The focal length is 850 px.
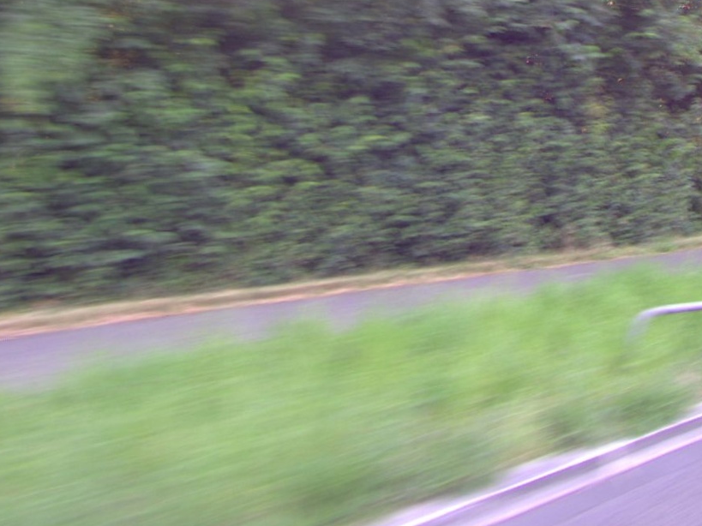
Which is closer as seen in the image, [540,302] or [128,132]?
[540,302]

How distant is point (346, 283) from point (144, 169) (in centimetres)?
259

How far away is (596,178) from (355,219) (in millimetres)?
4792

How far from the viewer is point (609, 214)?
1328 centimetres

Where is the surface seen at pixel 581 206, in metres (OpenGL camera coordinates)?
(3.42, 0.80, -12.55)

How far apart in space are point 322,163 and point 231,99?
1.38 m

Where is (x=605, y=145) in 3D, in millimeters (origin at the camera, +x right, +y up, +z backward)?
(3979, 1772, -13104)

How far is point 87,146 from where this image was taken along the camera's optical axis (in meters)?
7.87

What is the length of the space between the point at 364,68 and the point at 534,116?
3.41 m

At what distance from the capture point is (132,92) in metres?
7.84

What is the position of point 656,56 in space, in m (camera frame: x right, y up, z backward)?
(5.15, 3.33, -14.00)

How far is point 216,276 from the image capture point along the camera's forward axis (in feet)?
30.1

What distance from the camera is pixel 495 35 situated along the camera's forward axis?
11.6 meters

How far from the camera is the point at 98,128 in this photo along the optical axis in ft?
25.9

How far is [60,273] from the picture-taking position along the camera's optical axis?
26.7ft

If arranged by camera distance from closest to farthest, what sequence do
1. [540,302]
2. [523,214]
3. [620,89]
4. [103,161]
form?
1. [540,302]
2. [103,161]
3. [523,214]
4. [620,89]

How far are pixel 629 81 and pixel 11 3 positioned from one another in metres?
10.3

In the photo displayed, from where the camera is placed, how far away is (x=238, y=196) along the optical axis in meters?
9.10

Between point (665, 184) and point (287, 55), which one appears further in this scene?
point (665, 184)

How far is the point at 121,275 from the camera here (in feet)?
28.3

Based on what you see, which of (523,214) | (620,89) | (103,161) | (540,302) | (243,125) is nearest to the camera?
(540,302)

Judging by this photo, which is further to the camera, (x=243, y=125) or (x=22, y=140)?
(x=243, y=125)

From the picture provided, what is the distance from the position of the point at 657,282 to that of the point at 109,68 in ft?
18.4
